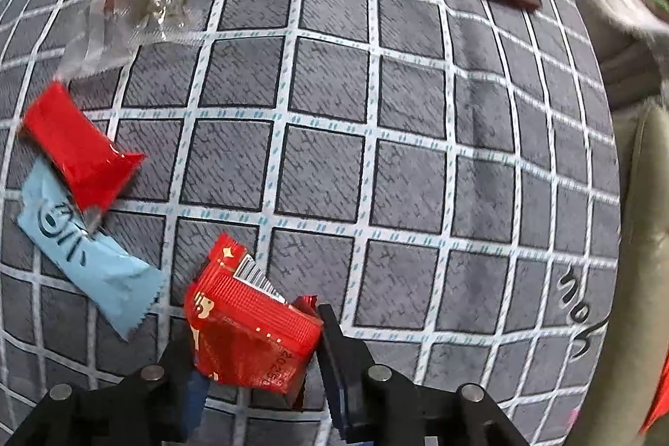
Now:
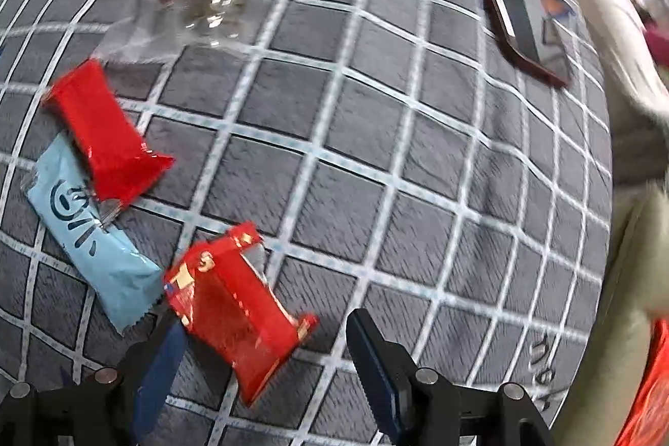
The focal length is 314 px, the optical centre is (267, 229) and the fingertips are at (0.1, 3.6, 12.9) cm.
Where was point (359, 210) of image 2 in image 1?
[341, 167]
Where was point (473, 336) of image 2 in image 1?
[493, 280]
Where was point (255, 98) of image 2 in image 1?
[214, 79]
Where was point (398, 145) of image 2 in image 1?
[370, 94]
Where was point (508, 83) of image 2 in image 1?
[473, 13]
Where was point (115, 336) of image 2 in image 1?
[121, 343]
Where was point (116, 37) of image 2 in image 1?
[72, 55]
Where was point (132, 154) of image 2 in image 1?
[103, 159]
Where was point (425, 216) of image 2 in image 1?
[413, 160]
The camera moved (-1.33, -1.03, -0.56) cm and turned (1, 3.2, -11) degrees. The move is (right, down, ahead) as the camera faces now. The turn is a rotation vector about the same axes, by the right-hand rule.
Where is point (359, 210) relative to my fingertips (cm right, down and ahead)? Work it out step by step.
Same point in image 1: (341, 167)
Lens distortion: small
With the camera's turn undone = (341, 167) rotated by (-1, -3.2, 11) degrees = (332, 187)
Disparity in x = 332 - 359 = -27 px
Pixels from centre = 332 - 267 = 65 px
Depth = (focal length * move right - pixels from centre * move ahead) / disparity = (314 * (-1.33) - 65 * (-0.56)) / (-27) = (-417.62 - (-36.4)) / (-27) = -381.22 / (-27) = 14.1 cm
Right of the camera: about 4.3 cm
Down from the camera: about -0.9 cm
Offset = (right, down, depth) - fingertips = (4.3, -0.9, 14.1) - (0.1, 3.6, 12.9) = (4.2, -4.5, 1.2) cm
Would the fingertips close on that exact spot? no
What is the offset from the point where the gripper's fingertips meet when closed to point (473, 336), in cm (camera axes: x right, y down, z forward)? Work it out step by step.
Same point in image 1: (493, 280)
Lens distortion: too large to triangulate
Depth: about 14.0 cm
Right of the camera: about 11.5 cm
Down from the camera: about 5.9 cm
Offset = (right, down, depth) - fingertips = (11.5, 5.9, 14.0) - (0.1, 3.6, 12.9) = (11.4, 2.3, 1.1) cm
Would the fingertips close on that exact spot? no
